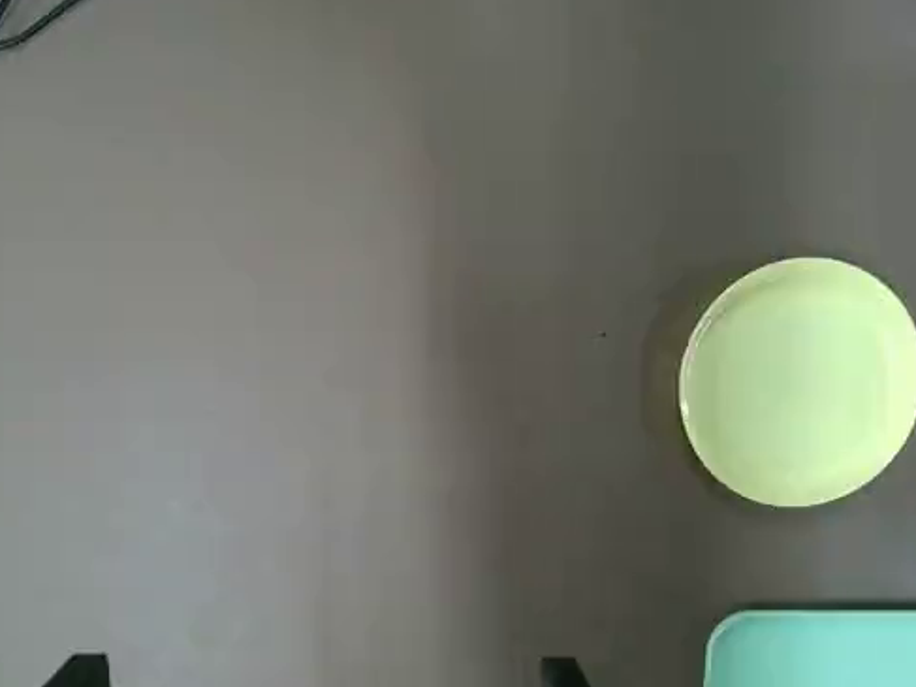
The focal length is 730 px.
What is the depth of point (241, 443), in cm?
55.3
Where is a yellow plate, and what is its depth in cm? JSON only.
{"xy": [802, 383], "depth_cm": 55.5}
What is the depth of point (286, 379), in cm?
54.9
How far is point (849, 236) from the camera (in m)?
0.548
